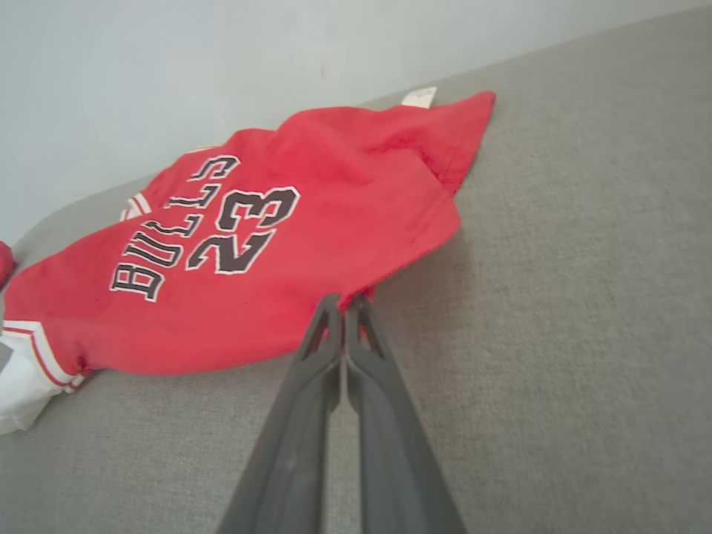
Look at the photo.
Give me the depth of pixel x=656, y=111.
a) 18cm b) 27cm
-> b
Range to pixel x=196, y=70?
a) 181cm b) 322cm c) 57cm d) 101cm
-> c
Which is nearer in depth, pixel x=50, y=469 or pixel x=386, y=82?
a) pixel x=386, y=82 b) pixel x=50, y=469
-> b
What's the camera's distance to pixel x=680, y=408?
a) 28cm b) 4cm c) 7cm d) 15cm
-> d
Which is the more distant of pixel x=452, y=43 and pixel x=81, y=406?
a) pixel x=81, y=406 b) pixel x=452, y=43
-> b
